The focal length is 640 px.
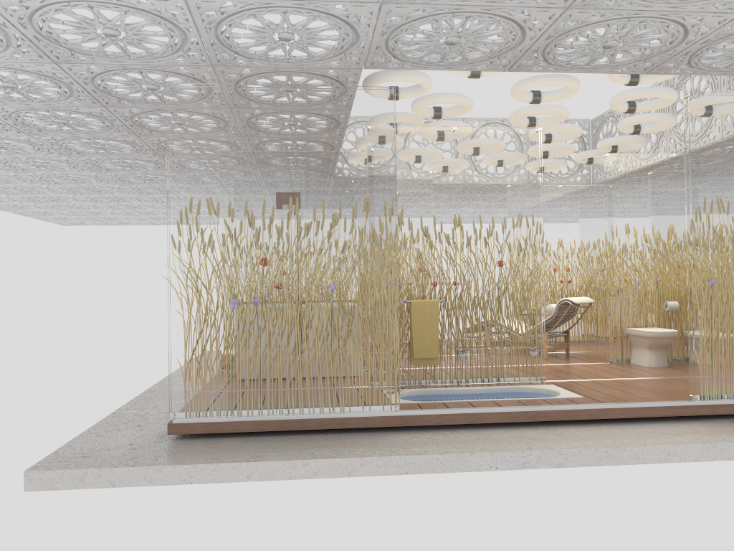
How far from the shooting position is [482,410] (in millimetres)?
5166

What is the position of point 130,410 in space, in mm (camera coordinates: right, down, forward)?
(-2297, 1307, 6182)

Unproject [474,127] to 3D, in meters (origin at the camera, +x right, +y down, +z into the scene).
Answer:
(1.09, -1.50, 6.46)

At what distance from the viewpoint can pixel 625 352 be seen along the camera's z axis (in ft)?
25.9

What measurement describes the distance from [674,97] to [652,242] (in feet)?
6.03

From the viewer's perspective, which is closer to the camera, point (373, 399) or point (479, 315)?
point (373, 399)

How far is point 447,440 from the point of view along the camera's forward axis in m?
4.82

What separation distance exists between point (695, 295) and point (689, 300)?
82 mm

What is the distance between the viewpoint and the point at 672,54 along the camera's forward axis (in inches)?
196

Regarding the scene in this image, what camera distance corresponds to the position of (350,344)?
5051mm

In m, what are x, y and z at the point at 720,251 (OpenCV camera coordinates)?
(2.99, -0.20, 5.37)

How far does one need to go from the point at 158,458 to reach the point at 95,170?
21.2 ft

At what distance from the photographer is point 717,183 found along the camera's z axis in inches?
212

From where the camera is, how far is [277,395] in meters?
4.99

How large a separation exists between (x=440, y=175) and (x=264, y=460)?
3.40 m

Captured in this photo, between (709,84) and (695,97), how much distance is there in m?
3.64

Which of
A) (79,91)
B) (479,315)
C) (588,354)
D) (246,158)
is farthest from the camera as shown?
(588,354)

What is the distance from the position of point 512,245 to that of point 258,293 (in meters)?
2.80

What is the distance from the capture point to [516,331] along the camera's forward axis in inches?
255

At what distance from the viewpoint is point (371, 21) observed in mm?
4289

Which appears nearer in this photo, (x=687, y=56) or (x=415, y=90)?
(x=687, y=56)

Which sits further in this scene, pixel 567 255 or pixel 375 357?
pixel 567 255

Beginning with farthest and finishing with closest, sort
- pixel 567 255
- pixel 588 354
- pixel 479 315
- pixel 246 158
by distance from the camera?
pixel 567 255, pixel 588 354, pixel 479 315, pixel 246 158
